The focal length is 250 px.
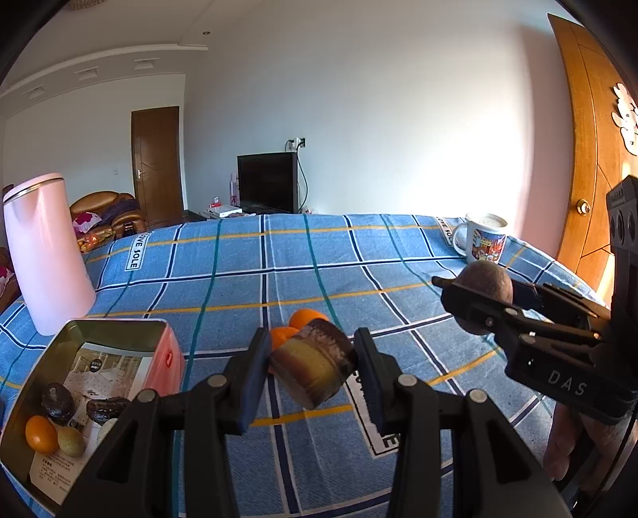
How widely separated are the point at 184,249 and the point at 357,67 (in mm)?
1489

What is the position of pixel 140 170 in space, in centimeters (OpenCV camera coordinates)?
(-289.8, -172.9, 311.1)

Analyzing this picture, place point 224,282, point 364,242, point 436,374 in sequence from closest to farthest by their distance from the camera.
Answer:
1. point 436,374
2. point 224,282
3. point 364,242

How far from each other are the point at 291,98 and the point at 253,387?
200.6cm

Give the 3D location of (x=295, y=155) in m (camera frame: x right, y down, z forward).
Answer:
(-0.110, -0.783, 1.489)

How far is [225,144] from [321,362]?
2.941 meters

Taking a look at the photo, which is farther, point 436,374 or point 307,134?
point 307,134

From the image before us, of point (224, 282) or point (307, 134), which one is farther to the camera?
point (307, 134)

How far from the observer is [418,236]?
448mm

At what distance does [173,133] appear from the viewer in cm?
326.1

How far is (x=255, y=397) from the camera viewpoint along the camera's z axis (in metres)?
0.079

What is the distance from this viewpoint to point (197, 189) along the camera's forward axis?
3.395 meters

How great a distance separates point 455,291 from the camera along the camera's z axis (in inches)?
4.99

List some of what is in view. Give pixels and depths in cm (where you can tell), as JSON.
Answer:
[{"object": "wooden door", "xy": [590, 159]}, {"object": "pink kettle", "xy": [46, 255]}, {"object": "open pink tin", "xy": [166, 335], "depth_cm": 17.0}]

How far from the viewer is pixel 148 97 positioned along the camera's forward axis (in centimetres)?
259.0

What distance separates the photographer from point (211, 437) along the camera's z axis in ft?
0.161

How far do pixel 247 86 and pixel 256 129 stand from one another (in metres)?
0.536

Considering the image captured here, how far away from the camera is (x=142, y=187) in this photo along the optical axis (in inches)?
127.41
